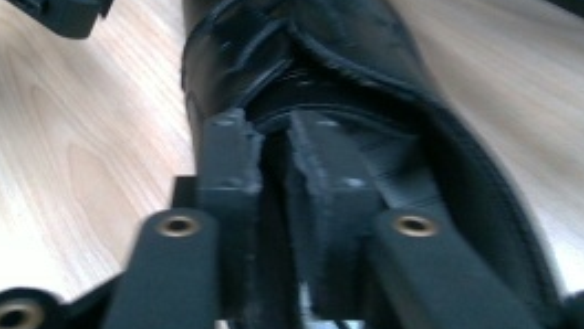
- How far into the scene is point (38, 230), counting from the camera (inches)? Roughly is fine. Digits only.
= 9
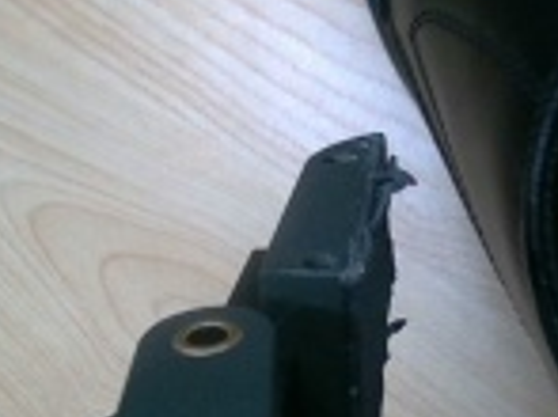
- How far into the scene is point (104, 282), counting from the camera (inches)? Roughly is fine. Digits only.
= 9
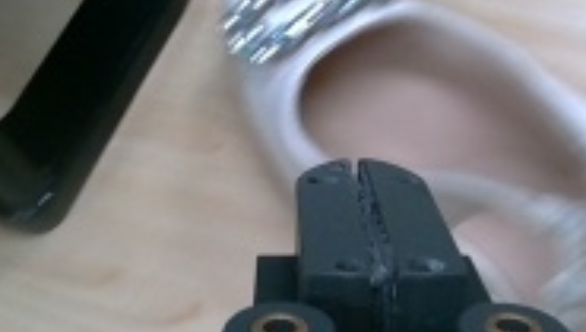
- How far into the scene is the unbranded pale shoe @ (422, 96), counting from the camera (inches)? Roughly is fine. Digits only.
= 10
